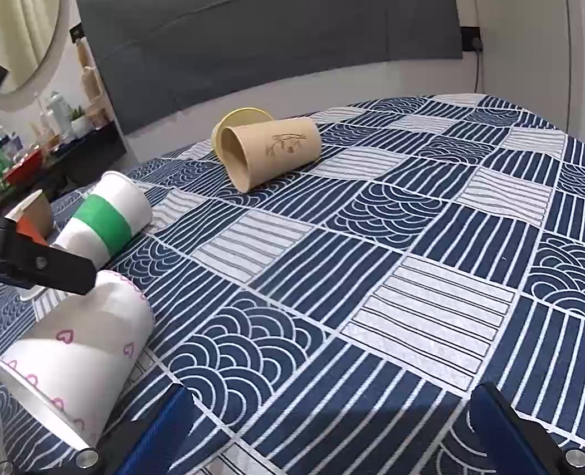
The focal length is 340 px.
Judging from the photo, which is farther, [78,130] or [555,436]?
[78,130]

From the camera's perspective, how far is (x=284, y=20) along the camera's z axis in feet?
2.856

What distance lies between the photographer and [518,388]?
0.379 feet

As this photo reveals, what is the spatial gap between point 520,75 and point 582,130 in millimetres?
289

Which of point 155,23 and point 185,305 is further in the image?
point 155,23

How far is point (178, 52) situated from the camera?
0.931m

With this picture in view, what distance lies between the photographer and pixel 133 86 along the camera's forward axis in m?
0.992

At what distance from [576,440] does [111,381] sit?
21.9cm

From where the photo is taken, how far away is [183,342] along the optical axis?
194mm

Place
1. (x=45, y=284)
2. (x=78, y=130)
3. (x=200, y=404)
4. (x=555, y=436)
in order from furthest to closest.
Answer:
1. (x=78, y=130)
2. (x=200, y=404)
3. (x=45, y=284)
4. (x=555, y=436)

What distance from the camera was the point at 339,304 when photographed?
0.616ft

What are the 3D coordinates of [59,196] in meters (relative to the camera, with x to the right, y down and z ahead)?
(-0.782, -0.167, 0.956)

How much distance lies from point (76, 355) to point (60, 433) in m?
0.069

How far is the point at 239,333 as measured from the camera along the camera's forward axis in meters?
0.187

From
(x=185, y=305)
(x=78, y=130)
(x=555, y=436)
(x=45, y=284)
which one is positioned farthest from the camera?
(x=78, y=130)

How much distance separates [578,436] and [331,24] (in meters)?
1.063

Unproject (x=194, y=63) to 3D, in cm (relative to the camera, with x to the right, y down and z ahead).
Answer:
(-31.4, -55.6, 95.4)

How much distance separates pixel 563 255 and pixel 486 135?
9.04 inches

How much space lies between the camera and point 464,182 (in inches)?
10.52

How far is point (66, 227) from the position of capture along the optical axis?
27.3 centimetres

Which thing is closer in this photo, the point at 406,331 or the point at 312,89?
the point at 406,331

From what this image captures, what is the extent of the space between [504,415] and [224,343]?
149 mm

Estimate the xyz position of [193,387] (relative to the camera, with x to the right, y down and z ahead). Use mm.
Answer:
(-54, 77, 164)
